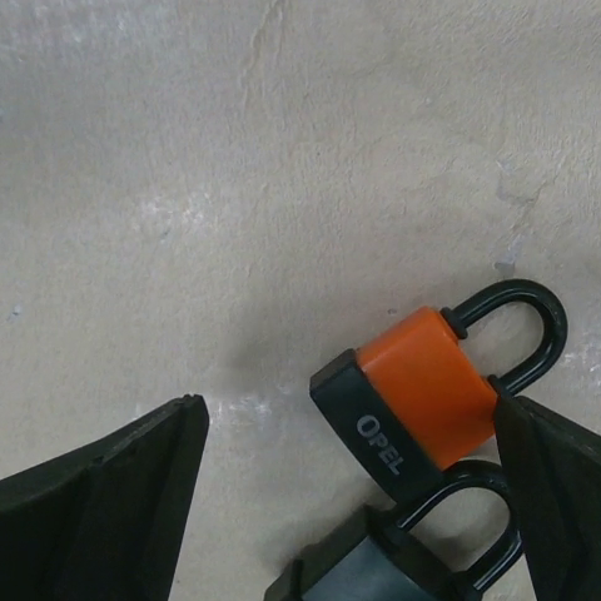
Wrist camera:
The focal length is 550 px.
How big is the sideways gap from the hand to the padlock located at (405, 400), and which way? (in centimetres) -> Right by 1.5 centimetres.
